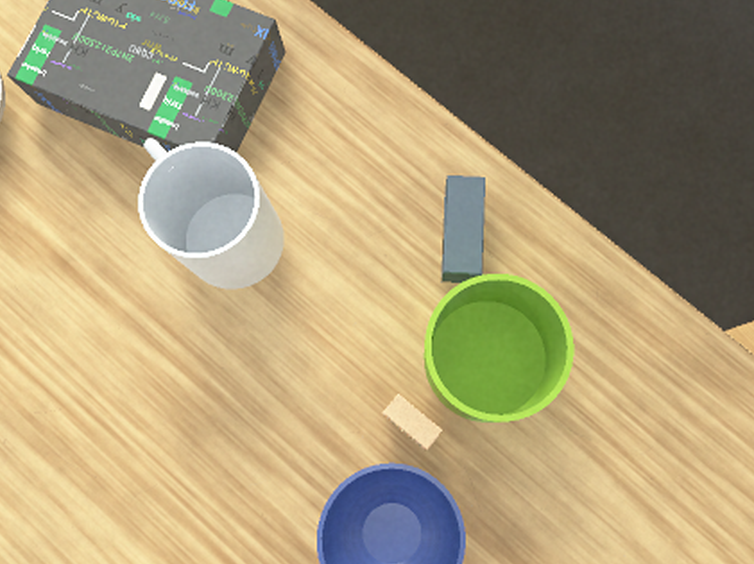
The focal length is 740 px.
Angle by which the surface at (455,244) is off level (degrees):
1
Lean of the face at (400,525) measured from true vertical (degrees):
90
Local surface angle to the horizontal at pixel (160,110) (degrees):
0
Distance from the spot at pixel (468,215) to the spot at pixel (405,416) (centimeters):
18.1
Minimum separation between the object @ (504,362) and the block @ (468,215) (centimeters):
1.1
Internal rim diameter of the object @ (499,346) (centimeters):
9.5
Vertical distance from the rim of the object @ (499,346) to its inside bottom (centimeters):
7.5
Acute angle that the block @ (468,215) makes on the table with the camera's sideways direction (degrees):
87
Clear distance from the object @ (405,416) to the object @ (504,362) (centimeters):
1.9
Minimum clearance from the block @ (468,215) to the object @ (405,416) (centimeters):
10.3
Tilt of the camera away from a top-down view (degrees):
12
